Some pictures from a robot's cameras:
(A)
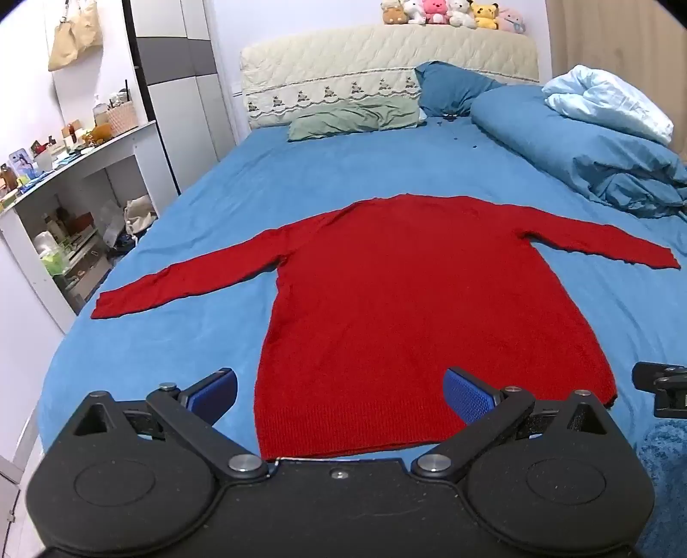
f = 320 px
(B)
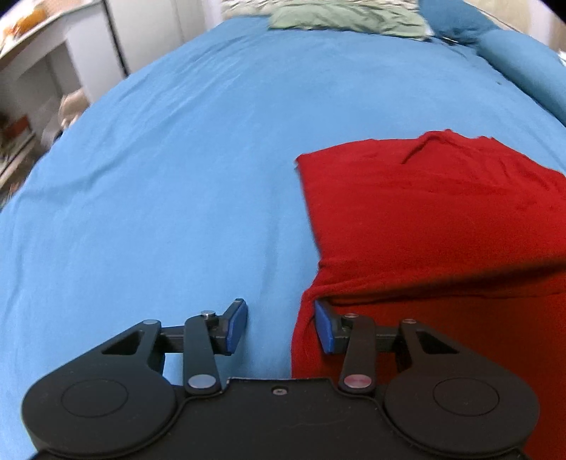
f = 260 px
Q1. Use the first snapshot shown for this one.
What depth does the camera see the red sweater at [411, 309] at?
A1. 41.9 cm

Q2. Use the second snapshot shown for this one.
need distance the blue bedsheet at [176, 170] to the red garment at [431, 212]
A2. 22.3 cm

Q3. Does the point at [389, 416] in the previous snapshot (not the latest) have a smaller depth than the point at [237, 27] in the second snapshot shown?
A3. yes

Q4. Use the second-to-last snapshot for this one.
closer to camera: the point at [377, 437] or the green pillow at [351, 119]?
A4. the point at [377, 437]

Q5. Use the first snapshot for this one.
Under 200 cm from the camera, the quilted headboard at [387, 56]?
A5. yes

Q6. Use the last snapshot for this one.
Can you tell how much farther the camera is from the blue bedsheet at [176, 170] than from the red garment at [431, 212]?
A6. 6.9 cm

